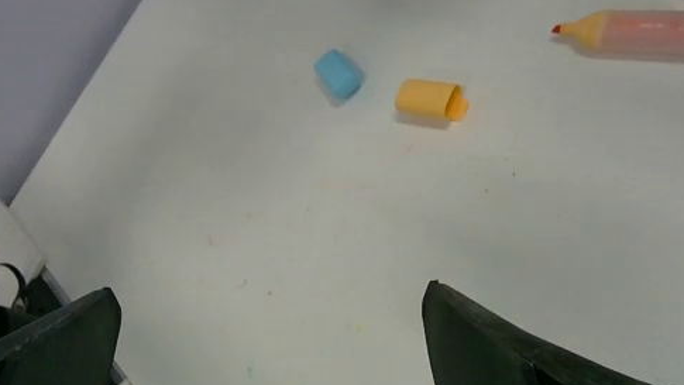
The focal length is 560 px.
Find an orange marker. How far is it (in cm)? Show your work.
Pixel: (670, 35)
Edges: (645, 12), (645, 57)
Span in pixels = 57 − 12 = 45 px
Actual span ≈ 2.4 cm
Distance from the camera = focal length × actual span / span in pixels = 560 × 2.4 / 45 = 29.9 cm
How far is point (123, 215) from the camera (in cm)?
53.3
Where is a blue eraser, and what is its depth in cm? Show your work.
Pixel: (337, 71)
Edges: (326, 87), (352, 61)
Span in pixels = √((352 − 326)² + (87 − 61)²) = 37 px
Actual span ≈ 2.7 cm
Distance from the camera = focal length × actual span / span in pixels = 560 × 2.7 / 37 = 40.9 cm
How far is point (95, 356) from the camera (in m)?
0.130
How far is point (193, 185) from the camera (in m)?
0.486
